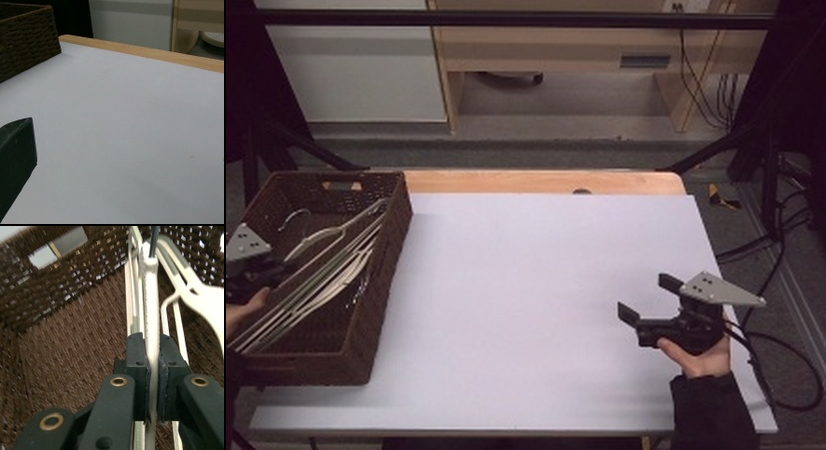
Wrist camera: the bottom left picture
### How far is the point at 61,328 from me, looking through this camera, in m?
~0.298 m

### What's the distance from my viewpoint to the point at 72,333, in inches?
~11.3 in

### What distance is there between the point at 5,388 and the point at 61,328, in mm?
~111 mm

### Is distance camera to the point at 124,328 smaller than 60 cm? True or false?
true

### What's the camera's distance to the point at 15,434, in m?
~0.199 m

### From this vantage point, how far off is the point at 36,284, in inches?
~11.1 in

